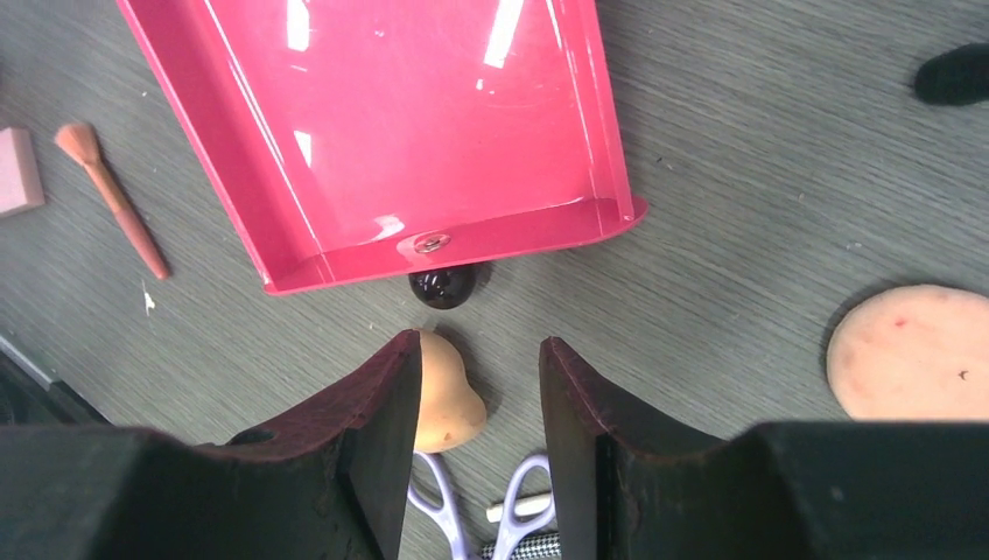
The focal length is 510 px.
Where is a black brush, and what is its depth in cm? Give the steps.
Pixel: (953, 75)
Edge pixels: (951, 51), (951, 105)
Apparent span = 105 - 51 = 54 px
Actual span ≈ 1.6 cm
Depth = focal length * actual span / apparent span = 510 * 1.6 / 54 = 15.1 cm
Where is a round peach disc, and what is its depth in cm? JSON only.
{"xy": [907, 349], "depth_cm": 17.3}
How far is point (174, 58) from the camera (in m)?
0.201
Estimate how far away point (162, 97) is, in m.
0.297
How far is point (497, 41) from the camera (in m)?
0.196
